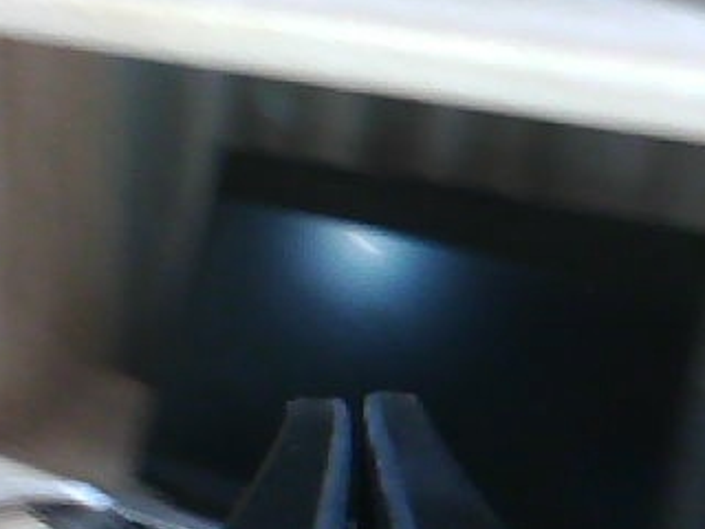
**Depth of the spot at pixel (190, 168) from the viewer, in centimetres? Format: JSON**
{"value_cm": 79.7}

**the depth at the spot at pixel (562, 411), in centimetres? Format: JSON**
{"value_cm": 57.9}

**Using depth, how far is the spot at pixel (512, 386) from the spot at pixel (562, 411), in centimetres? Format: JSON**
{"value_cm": 2.9}

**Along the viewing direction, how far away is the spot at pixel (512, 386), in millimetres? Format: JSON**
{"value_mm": 590}

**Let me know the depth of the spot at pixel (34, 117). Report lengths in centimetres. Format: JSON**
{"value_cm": 70.6}

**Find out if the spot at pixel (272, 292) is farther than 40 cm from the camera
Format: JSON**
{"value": true}

